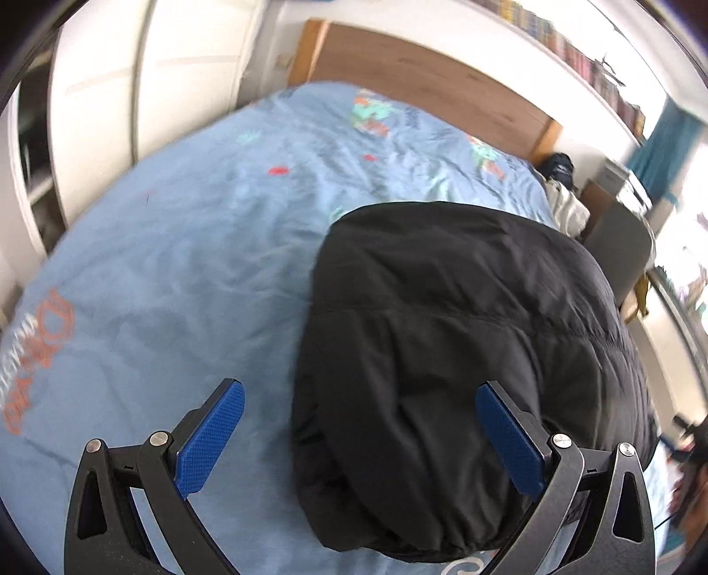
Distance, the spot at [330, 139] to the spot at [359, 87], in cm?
69.6
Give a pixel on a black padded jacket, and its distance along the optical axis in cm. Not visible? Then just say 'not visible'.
[464, 354], 16.2 centimeters
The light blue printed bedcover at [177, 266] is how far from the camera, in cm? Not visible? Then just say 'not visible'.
25.2
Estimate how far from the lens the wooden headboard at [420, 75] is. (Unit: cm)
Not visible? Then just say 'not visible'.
102.6
